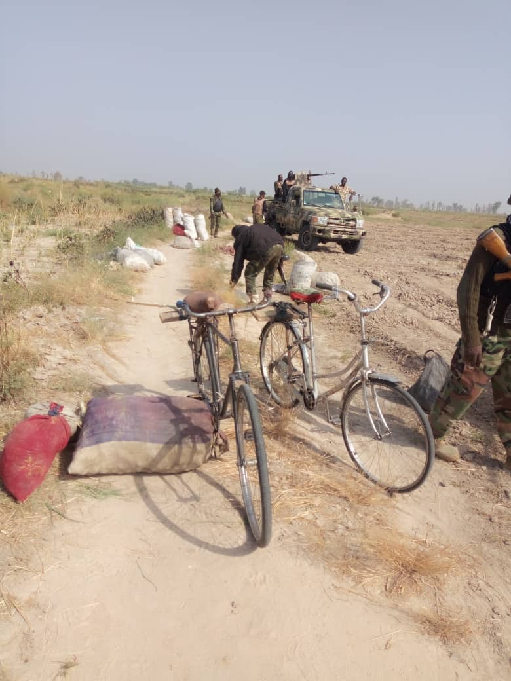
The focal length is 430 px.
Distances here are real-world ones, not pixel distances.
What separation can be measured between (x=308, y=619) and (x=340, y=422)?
1357 millimetres

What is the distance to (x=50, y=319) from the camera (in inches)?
202

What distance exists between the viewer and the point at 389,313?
693 cm

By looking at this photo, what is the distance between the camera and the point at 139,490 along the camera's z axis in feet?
8.63

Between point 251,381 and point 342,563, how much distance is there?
7.80ft

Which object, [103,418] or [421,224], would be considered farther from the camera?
[421,224]

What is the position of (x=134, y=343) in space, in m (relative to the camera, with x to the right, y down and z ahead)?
(-1.49, 0.04, 5.24)

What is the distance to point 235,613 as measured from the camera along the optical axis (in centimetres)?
193

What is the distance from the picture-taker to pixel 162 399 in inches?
112

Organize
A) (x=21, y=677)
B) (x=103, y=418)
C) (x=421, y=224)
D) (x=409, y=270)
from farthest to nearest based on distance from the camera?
(x=421, y=224), (x=409, y=270), (x=103, y=418), (x=21, y=677)

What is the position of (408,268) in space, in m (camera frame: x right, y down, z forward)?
(3.91, -1.85, 10.87)

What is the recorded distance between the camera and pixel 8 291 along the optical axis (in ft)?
17.7

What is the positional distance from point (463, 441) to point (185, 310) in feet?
8.13

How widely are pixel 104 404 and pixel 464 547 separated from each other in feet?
7.59

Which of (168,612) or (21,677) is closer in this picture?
(21,677)

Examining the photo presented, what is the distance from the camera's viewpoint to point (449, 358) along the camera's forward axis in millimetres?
5062

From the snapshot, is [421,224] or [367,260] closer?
[367,260]

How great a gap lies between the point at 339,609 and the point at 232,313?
160 cm

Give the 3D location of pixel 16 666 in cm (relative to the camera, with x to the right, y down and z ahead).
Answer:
(-92, 126, 164)

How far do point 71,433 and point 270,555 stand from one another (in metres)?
1.43

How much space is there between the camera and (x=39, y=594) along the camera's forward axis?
1.94m

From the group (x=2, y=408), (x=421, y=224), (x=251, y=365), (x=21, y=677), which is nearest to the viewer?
(x=21, y=677)

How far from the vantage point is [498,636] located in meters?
1.91
